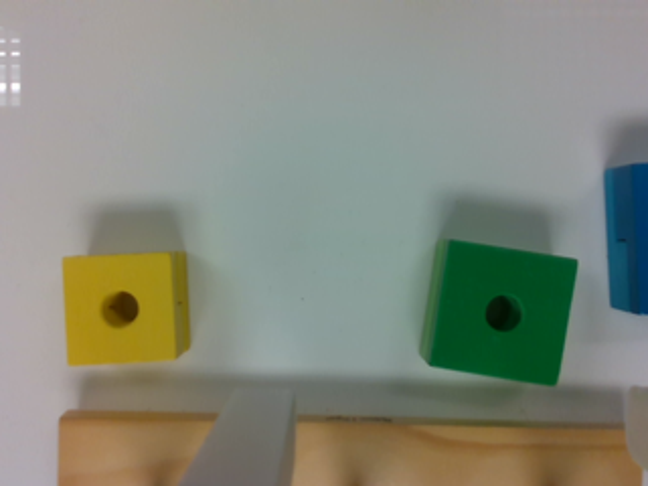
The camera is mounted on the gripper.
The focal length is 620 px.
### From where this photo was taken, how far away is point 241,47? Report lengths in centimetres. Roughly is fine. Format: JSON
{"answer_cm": 30}

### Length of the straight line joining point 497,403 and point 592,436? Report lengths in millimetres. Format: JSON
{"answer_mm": 44}

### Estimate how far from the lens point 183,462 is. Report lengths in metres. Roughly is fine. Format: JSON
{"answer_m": 0.29}

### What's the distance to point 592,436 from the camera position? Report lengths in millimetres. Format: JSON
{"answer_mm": 289}

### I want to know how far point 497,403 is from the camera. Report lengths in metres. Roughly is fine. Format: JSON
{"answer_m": 0.31}

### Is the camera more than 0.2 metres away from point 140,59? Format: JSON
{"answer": true}

